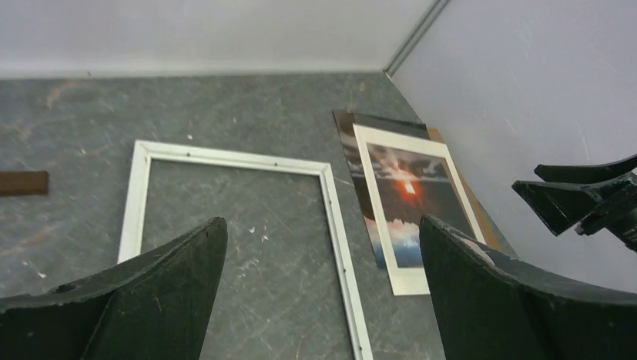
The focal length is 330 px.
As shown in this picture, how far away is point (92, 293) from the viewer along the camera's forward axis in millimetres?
68

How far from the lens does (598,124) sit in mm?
659

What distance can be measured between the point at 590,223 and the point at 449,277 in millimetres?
392

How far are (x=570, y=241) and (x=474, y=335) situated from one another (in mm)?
847

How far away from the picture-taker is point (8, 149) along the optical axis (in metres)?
0.459

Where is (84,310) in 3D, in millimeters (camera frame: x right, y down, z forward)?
(-43, 24, 61)

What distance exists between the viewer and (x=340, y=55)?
87.6 cm

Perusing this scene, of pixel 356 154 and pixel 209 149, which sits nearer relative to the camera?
pixel 209 149

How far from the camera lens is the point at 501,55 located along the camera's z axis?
778mm

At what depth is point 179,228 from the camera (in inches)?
19.59

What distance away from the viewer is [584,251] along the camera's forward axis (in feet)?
2.374

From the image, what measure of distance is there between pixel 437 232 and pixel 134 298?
0.319ft

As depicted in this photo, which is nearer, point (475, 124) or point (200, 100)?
point (200, 100)

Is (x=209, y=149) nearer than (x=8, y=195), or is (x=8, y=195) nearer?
(x=8, y=195)

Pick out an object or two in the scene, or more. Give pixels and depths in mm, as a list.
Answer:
- small brown block (21, 182): 431 mm

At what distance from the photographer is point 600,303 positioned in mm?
49

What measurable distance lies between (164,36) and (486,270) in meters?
0.671

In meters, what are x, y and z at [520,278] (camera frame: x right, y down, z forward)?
(0.047, 0.023, 0.076)
